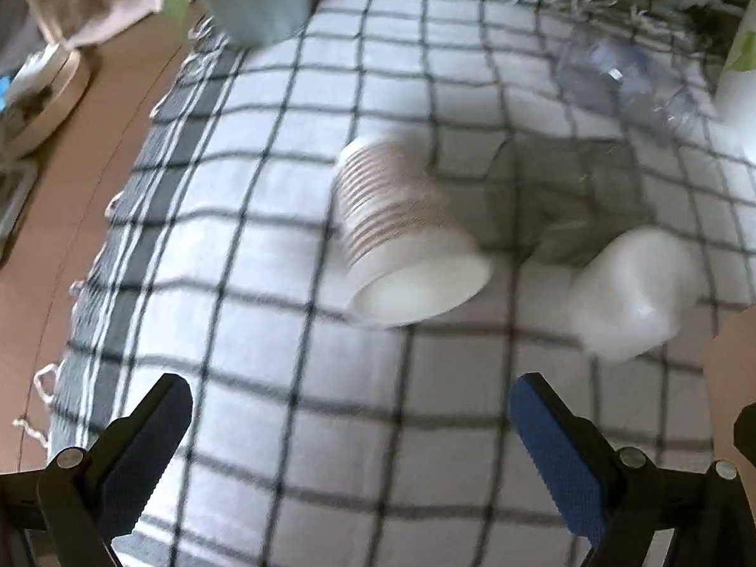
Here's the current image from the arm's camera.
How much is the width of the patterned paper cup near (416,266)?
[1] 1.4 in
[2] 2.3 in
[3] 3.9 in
2
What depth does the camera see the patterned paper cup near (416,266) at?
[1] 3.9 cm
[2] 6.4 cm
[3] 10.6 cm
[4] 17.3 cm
4
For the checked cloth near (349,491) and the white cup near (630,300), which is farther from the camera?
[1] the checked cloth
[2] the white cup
1
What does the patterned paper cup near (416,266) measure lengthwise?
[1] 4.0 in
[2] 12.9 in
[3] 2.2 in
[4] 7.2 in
1
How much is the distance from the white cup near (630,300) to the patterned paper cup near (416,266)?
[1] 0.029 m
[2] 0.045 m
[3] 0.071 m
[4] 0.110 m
4
